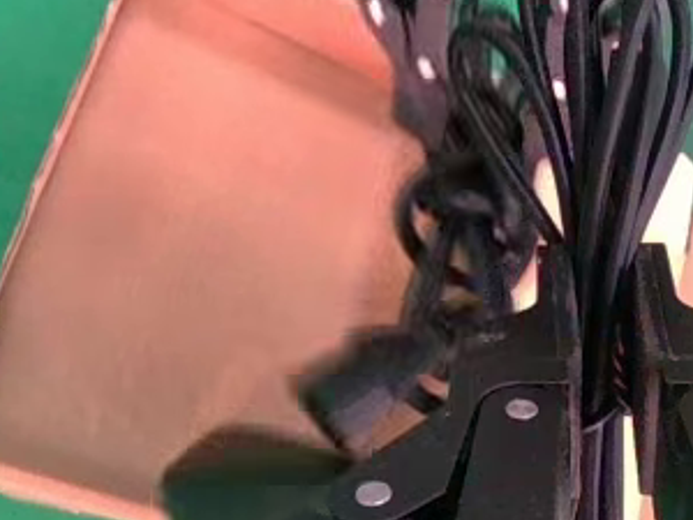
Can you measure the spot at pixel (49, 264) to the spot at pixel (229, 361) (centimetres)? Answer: Roughly 8.3 cm
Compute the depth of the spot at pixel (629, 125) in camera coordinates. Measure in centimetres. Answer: Roughly 14.5 cm
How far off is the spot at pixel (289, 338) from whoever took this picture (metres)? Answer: Roughly 0.469 m
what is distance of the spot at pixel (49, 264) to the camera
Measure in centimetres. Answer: Roughly 43.6 cm
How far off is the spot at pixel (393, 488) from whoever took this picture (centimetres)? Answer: Roughly 10.3 cm
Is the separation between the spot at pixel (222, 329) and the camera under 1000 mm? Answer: Yes
